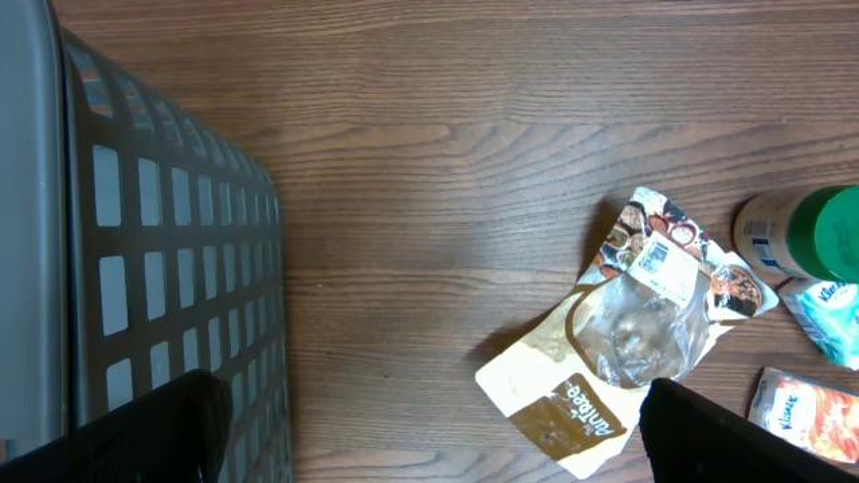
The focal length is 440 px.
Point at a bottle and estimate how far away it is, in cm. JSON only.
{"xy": [797, 223], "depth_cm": 29.2}
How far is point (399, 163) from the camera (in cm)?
37.4
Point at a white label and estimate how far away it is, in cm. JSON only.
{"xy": [663, 269], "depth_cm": 32.0}
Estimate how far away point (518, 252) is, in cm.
37.3
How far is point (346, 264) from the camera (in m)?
0.380
